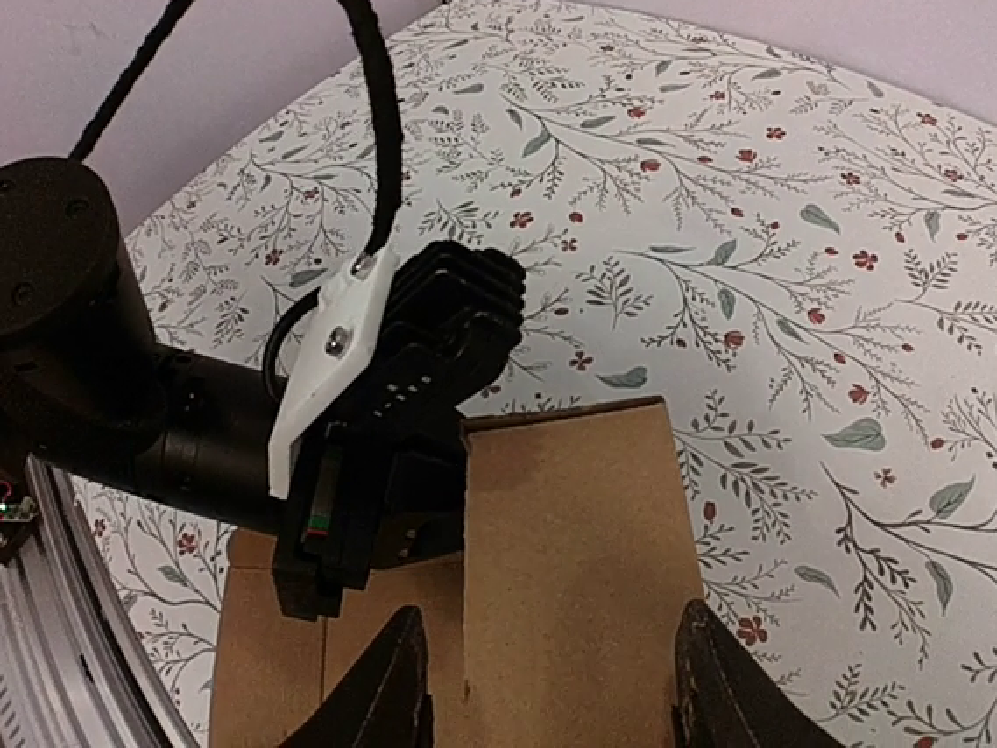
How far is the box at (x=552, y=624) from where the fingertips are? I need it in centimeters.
The gap is 3.7 centimetres.
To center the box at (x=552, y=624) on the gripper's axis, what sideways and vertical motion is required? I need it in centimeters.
You'd move 0.1 centimetres right and 2.9 centimetres down.
